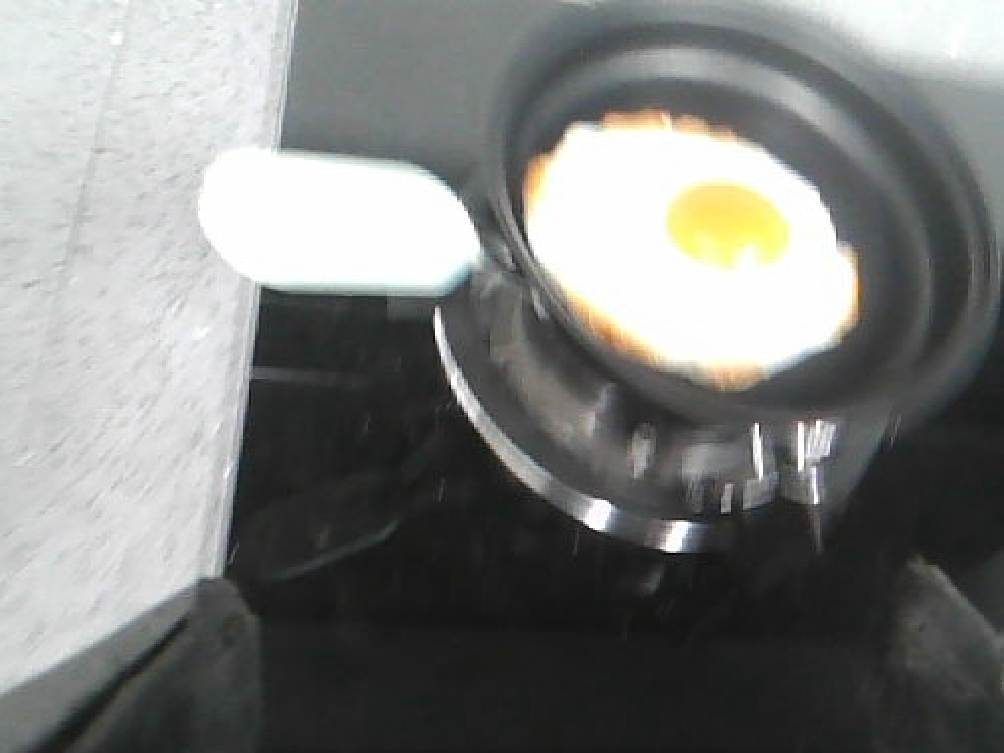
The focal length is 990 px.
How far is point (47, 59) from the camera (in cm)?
36.3
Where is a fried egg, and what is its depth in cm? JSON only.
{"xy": [683, 241], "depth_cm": 30.8}
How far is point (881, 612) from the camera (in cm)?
10.6
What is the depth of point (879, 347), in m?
0.317
